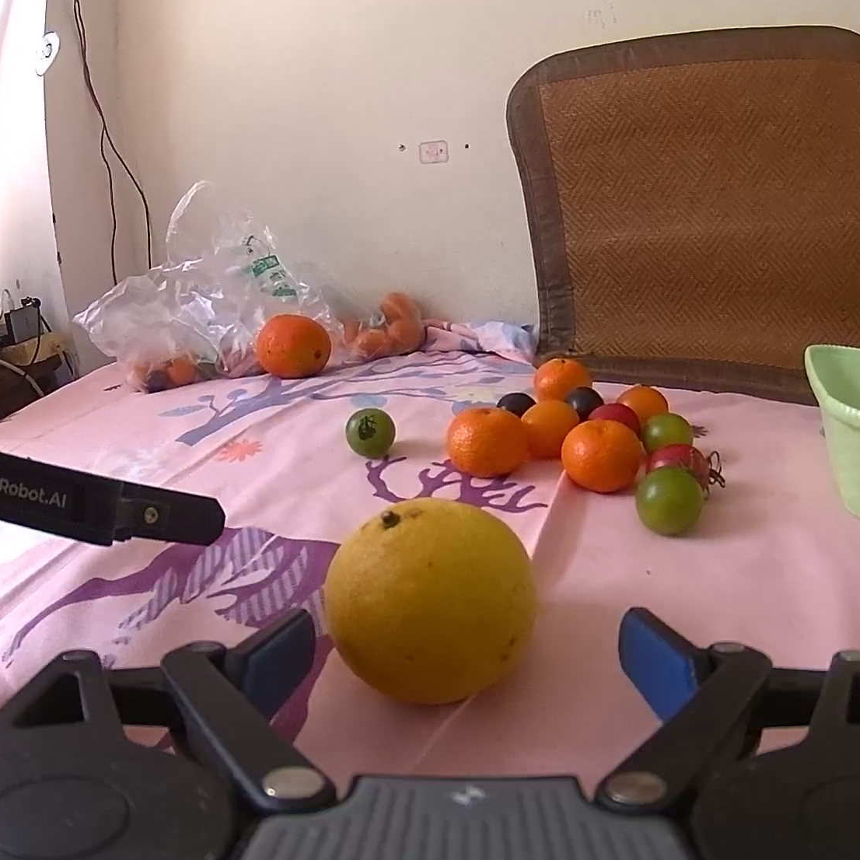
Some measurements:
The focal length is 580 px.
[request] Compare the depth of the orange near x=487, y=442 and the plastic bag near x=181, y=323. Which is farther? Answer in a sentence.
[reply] As for the orange near x=487, y=442 and the plastic bag near x=181, y=323, the farther away is the plastic bag.
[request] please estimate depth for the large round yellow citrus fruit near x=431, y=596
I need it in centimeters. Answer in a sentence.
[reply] From the viewpoint of this photo, the large round yellow citrus fruit near x=431, y=596 is 14.3 centimeters away.
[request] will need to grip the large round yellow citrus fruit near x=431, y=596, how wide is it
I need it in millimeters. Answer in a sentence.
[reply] The large round yellow citrus fruit near x=431, y=596 is approximately 58 millimeters in width.
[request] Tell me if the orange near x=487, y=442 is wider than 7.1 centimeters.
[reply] no
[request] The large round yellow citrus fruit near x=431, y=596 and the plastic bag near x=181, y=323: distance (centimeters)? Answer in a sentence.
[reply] Taking depth into account, the large round yellow citrus fruit near x=431, y=596 and the plastic bag near x=181, y=323 are 54.4 centimeters apart.
